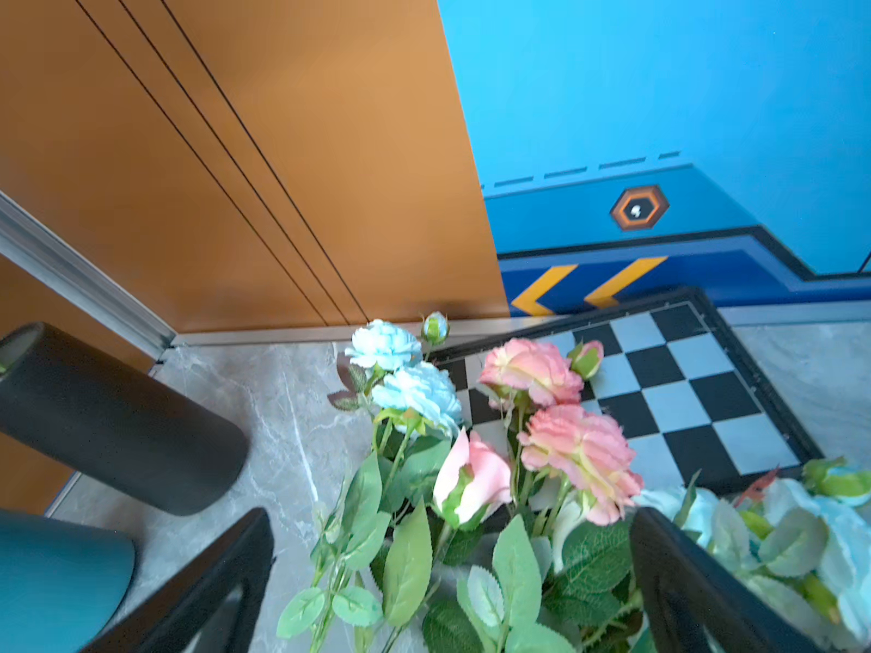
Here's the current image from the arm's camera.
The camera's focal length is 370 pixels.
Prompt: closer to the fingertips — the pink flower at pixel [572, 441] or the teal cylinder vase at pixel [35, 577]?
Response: The pink flower

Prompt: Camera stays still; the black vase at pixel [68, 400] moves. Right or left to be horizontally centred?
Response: Right

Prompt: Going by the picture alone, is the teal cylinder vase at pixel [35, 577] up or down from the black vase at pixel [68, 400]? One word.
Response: Down

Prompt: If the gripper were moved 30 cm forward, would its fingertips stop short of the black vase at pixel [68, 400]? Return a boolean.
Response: False

